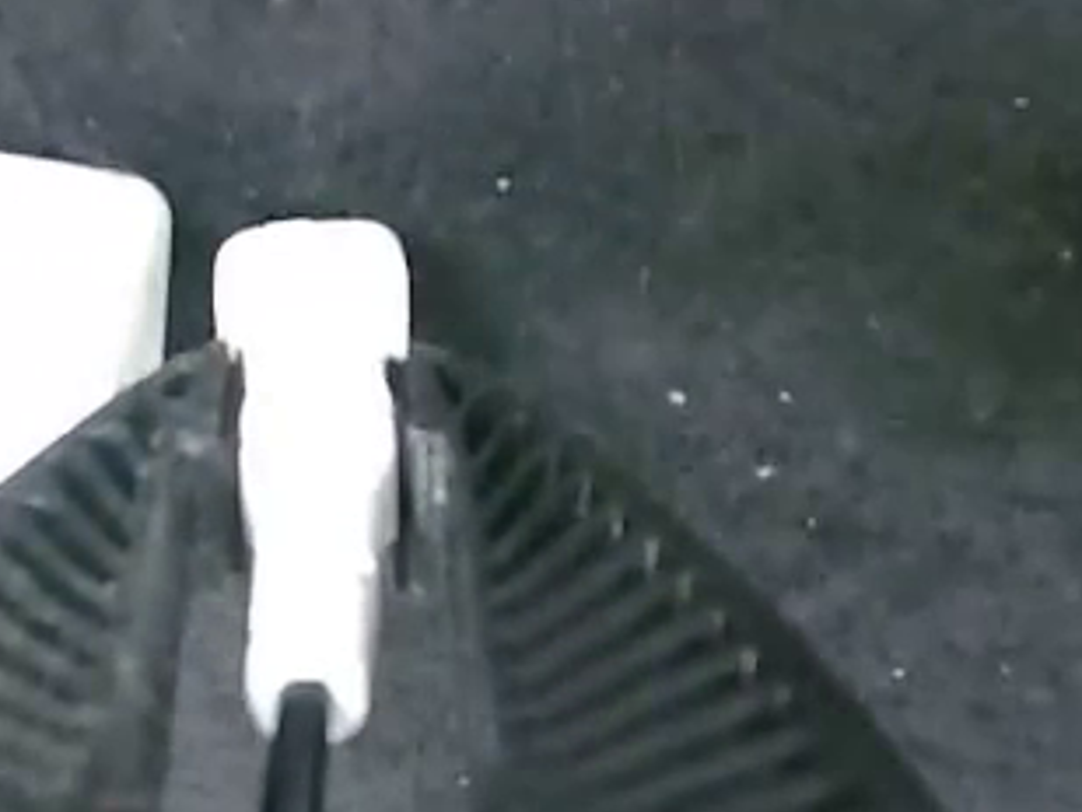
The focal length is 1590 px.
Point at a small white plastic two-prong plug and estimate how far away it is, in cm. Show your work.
Pixel: (313, 295)
Opposite edges: (311, 222), (311, 680)
Size in the image = 680 - 222 = 458 px
Physical size: about 3.5 cm
Depth = focal length * physical size / size in the image = 1590 * 3.5 / 458 = 12.2 cm
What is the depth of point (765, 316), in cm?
13.2
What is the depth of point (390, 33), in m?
0.122
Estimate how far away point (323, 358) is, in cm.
12.2
